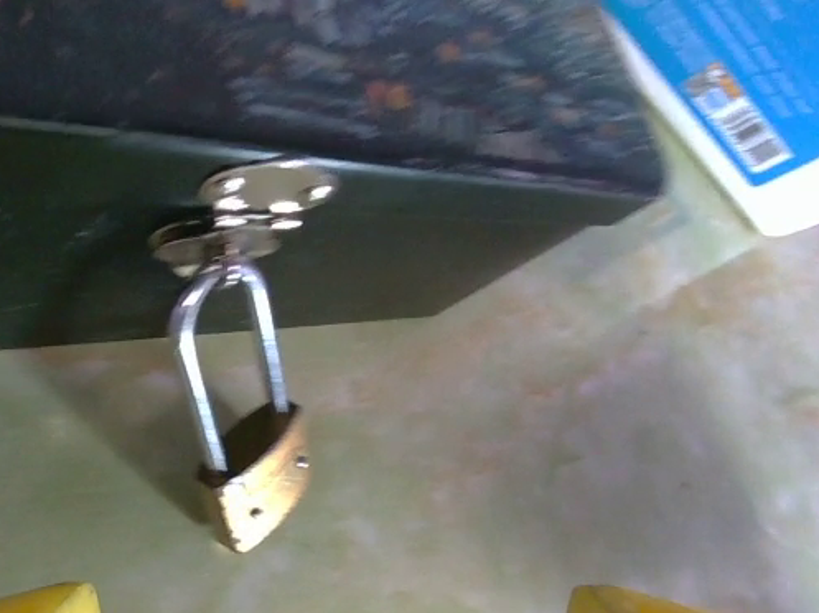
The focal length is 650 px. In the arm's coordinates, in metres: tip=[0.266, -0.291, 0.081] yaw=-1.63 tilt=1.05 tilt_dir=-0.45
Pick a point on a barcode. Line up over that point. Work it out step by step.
Barcode: at (740, 121)
Going straight down, the gripper lands at: (165, 605)
Error right in the image ≈ 0.290 m
Error up in the image ≈ 0.273 m
Image right, in the arm's axes = (cos(yaw), sin(yaw)) = (cos(-1.63), sin(-1.63)) = (-0.059, -0.998)
Image up, in the arm's axes = (-sin(yaw), cos(yaw)) = (0.998, -0.059)
Move = error right * image right + error up * image up = 0.290 * (-0.059, -0.998) + 0.273 * (0.998, -0.059) = (0.255, -0.306) m
New position = tip + move = (0.266, -0.291) + (0.255, -0.306) = (0.521, -0.597) m
Length of the move = sqrt(0.255^2 + (-0.306)^2) = 0.398 m
Lined up before the move (within 0.02 m)? 0.398 >= 0.02, so no
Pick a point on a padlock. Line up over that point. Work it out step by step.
Padlock: at (252, 475)
Going straight down, the gripper lands at: (165, 605)
Error right in the image ≈ 0.007 m
Error up in the image ≈ 0.026 m
Image right, in the arm's axes = (cos(yaw), sin(yaw)) = (cos(-1.63), sin(-1.63)) = (-0.059, -0.998)
Image up, in the arm's axes = (-sin(yaw), cos(yaw)) = (0.998, -0.059)
Move = error right * image right + error up * image up = 0.007 * (-0.059, -0.998) + 0.026 * (0.998, -0.059) = (0.026, -0.009) m
New position = tip + move = (0.266, -0.291) + (0.026, -0.009) = (0.292, -0.300) m
Length of the move = sqrt(0.026^2 + (-0.009)^2) = 0.028 m
Lined up before the move (within 0.02 m)? 0.028 >= 0.02, so no
